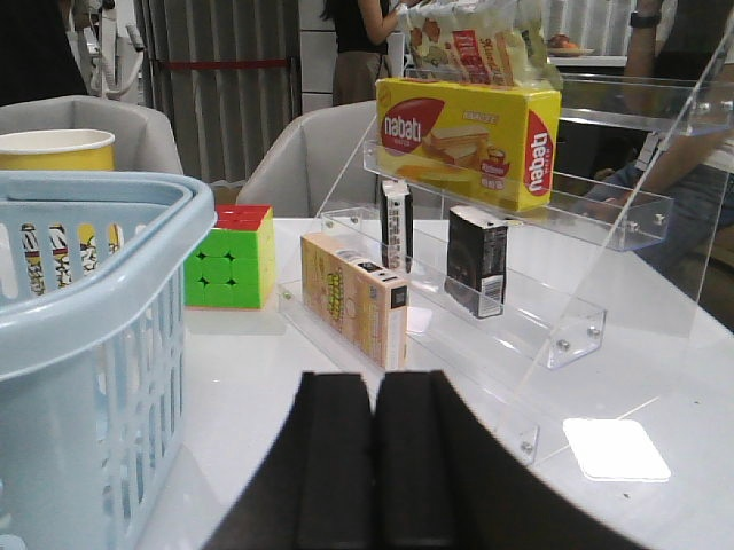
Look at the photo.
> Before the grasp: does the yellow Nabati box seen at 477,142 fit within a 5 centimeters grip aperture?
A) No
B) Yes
A
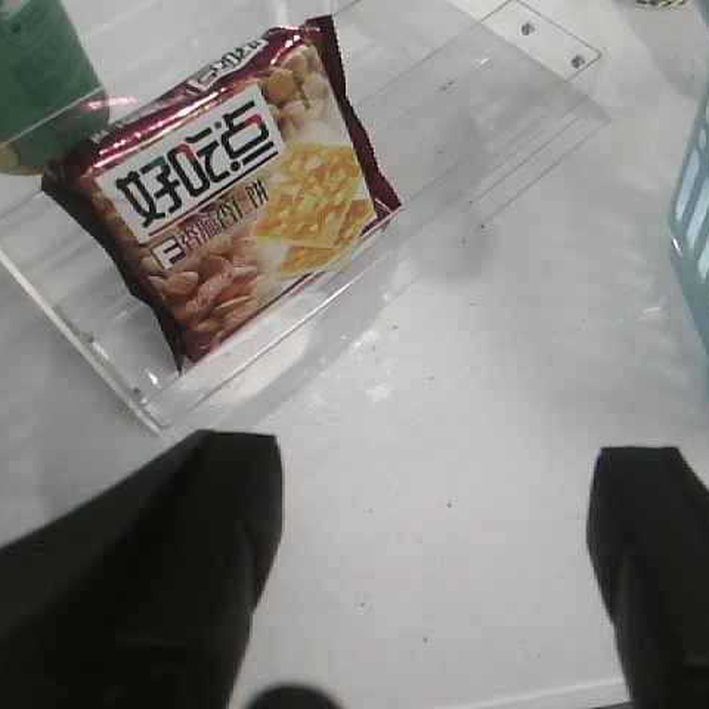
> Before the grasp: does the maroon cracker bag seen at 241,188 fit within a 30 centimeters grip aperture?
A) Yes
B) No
A
